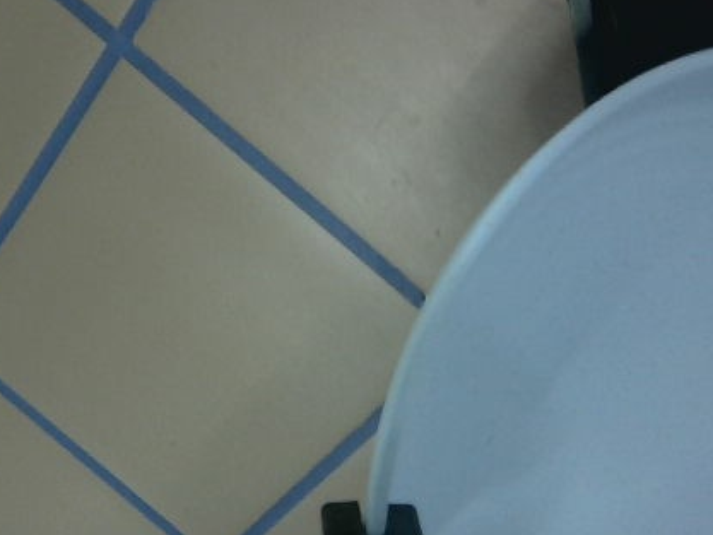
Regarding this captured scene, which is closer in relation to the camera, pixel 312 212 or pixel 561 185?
pixel 561 185

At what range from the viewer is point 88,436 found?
493mm

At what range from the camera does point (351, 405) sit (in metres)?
0.442

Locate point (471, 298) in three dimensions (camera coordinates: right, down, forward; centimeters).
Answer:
(2.6, 0.7, 18.1)

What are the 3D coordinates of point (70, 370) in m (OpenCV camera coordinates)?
(-0.175, 0.063, 0.477)

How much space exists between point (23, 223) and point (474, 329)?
0.345 meters

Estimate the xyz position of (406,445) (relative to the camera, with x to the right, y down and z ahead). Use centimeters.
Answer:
(1.1, 3.9, 17.6)

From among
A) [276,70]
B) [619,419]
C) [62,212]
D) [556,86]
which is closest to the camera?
[619,419]

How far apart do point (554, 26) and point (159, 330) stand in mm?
265

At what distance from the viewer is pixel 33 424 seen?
1.636 ft

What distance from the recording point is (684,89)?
0.615ft

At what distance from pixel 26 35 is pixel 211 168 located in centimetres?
12.0

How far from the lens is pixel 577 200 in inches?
7.50

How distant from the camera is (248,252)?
423mm

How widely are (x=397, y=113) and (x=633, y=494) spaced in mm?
219

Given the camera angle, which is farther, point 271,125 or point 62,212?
point 62,212

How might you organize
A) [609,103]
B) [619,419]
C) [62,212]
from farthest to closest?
1. [62,212]
2. [619,419]
3. [609,103]

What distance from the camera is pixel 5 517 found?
53.3cm

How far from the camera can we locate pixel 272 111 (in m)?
0.393

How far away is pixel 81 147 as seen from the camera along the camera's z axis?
16.67 inches

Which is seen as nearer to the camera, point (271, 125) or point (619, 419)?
point (619, 419)

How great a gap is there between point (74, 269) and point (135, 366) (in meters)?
0.068

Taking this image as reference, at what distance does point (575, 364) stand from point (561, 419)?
0.014 metres
